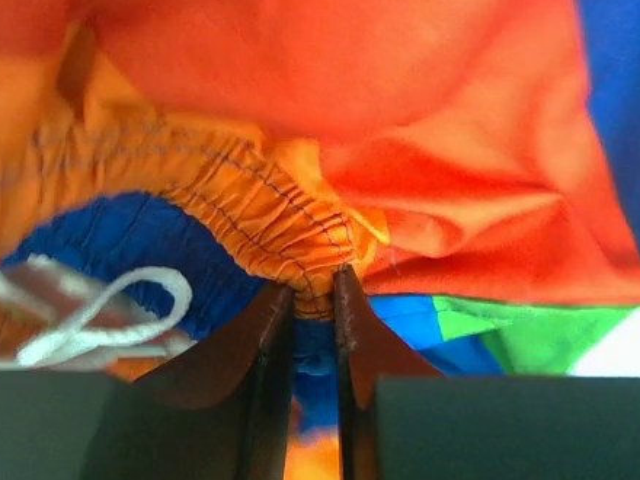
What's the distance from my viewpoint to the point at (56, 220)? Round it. approximately 13 cm
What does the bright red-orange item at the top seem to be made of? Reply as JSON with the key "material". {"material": "fabric"}
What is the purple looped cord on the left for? The cord is white, not purple; it looks like a drawstring.
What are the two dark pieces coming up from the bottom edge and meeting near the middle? The gripper's fingers
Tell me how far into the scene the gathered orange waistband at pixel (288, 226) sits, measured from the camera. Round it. approximately 13 cm
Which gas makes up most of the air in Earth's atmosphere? Nitrogen
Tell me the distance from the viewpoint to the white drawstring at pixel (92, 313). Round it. approximately 13 cm
